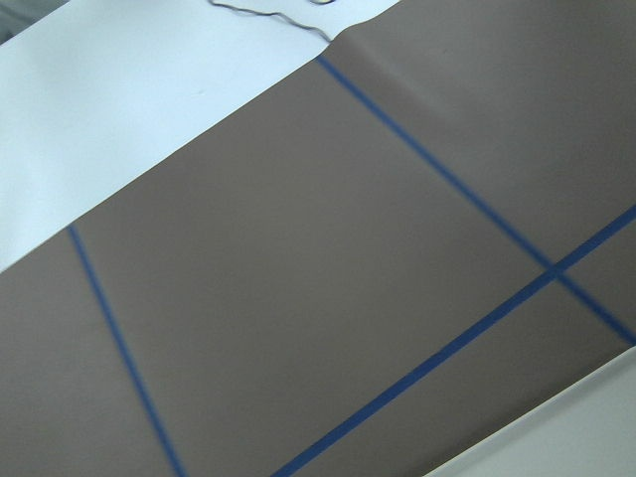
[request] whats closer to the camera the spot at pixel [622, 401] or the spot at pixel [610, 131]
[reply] The spot at pixel [622, 401].
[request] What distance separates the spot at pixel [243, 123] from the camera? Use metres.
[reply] 0.593 meters.
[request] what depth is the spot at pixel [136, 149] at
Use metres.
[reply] 0.768 meters.
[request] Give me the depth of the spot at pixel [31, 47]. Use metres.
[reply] 0.974 meters.
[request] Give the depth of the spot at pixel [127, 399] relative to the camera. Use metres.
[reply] 0.471 meters.
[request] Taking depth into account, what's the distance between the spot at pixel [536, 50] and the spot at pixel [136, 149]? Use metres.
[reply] 0.606 meters.
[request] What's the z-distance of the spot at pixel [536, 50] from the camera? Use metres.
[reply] 0.535 meters.
